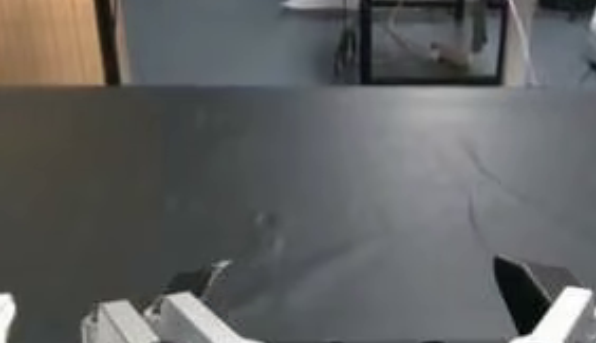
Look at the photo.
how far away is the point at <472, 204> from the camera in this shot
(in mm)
About 445 millimeters.
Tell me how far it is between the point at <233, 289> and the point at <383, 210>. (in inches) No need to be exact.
About 4 inches.
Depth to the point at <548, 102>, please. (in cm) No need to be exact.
About 57 centimeters.
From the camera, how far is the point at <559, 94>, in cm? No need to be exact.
About 58 centimeters.
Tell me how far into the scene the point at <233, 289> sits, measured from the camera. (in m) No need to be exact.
About 0.38 meters.
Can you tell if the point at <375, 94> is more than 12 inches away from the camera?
Yes.
